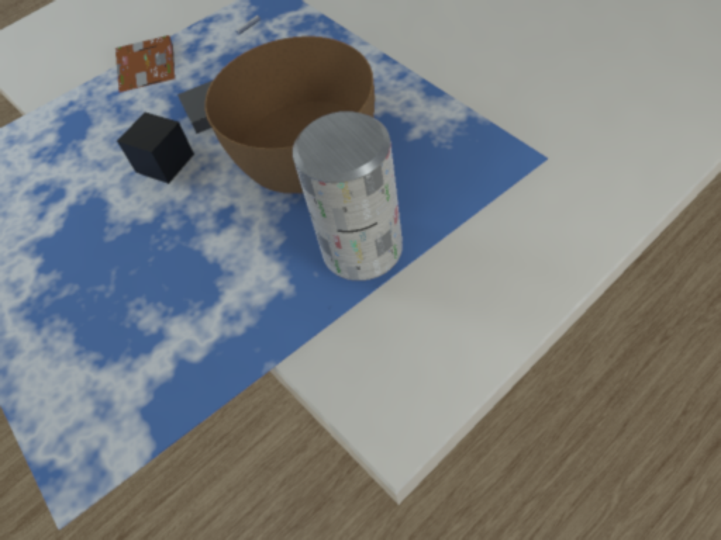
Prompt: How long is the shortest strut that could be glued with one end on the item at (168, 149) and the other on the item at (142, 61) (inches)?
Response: 4 in.

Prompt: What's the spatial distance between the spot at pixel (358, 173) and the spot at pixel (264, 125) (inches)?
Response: 10 in.

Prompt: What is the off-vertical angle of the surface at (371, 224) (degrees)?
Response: 0 degrees.

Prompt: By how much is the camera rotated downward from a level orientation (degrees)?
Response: 54 degrees.

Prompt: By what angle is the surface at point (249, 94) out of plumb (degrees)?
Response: 13 degrees.

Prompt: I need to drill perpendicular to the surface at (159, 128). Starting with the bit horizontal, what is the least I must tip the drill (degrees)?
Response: 89 degrees.

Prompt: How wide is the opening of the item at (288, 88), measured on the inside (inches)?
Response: 6 in.

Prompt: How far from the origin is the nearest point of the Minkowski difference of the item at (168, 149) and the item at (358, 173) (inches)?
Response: 7 in.

